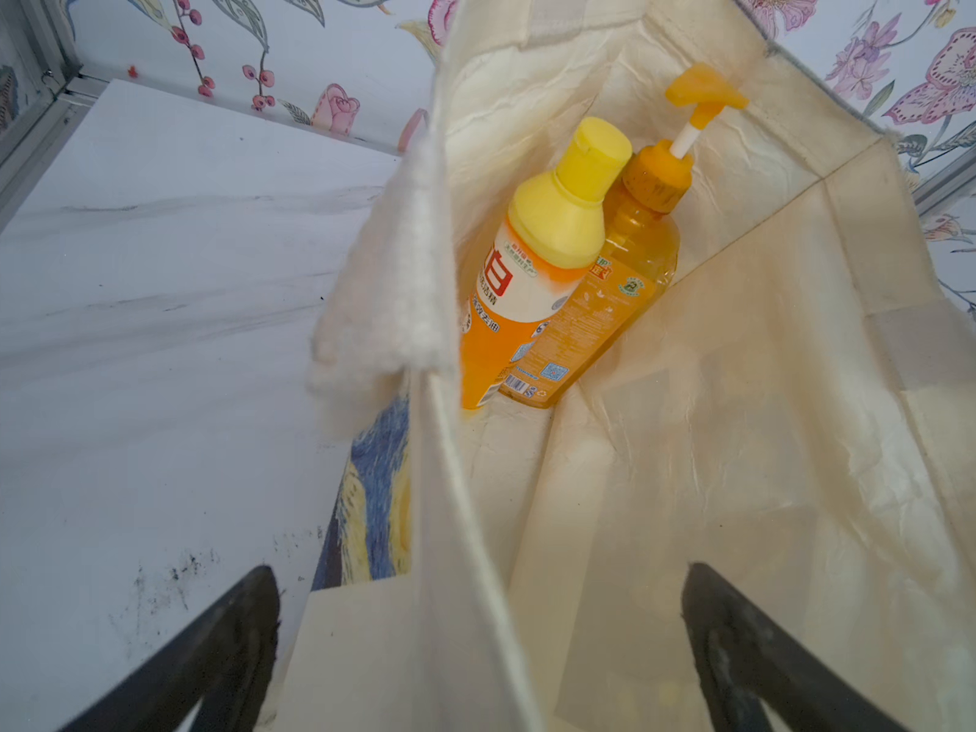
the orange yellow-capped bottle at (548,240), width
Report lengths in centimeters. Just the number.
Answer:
5.0
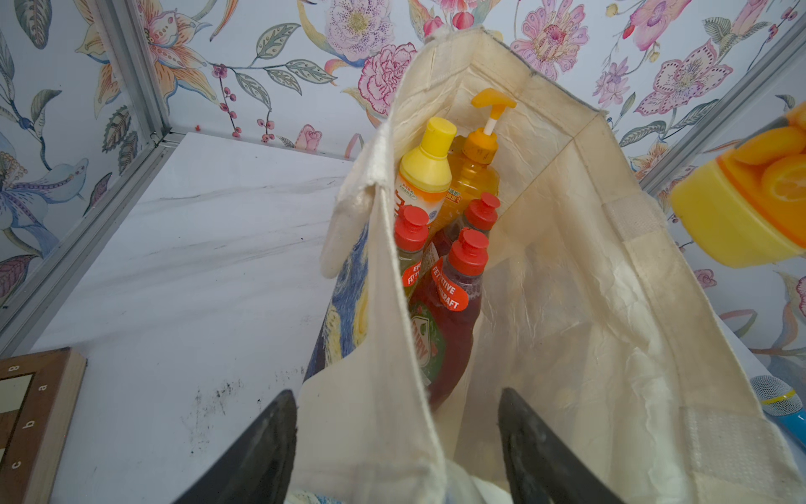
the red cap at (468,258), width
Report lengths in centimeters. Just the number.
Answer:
2.9
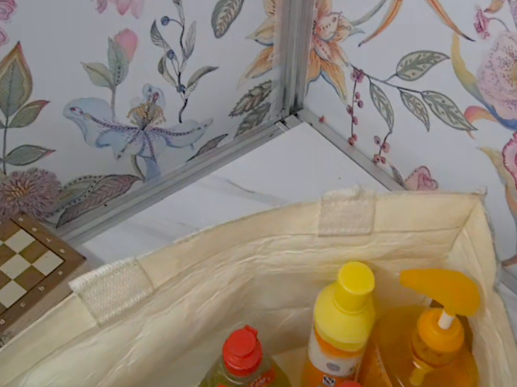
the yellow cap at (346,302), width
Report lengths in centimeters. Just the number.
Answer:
4.6
